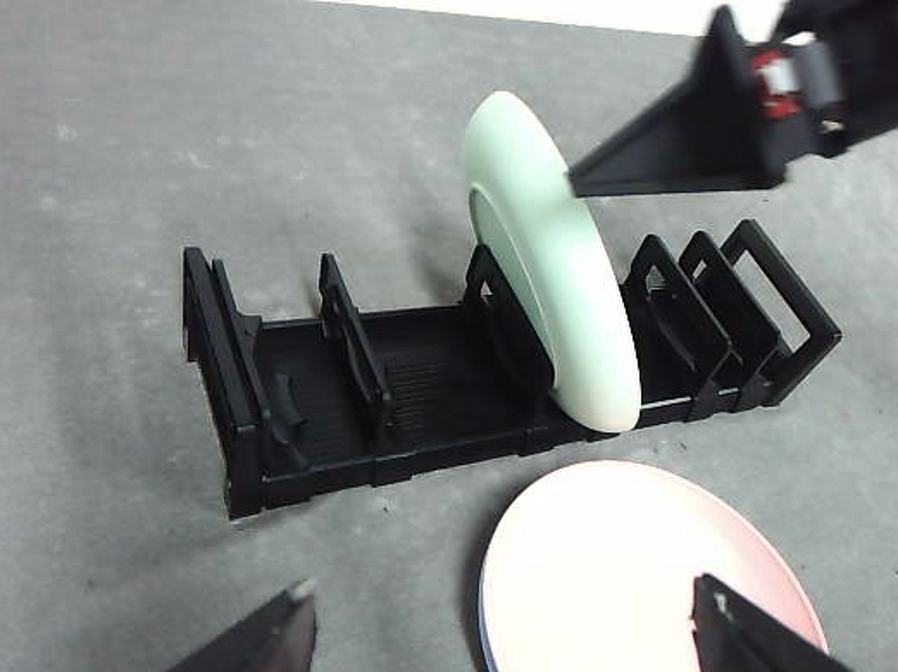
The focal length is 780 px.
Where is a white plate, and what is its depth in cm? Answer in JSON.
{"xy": [540, 233], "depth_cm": 35.5}
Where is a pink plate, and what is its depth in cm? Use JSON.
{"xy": [598, 552], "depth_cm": 45.8}
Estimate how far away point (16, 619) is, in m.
0.348
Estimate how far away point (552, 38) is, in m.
0.827
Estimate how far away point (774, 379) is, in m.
0.567
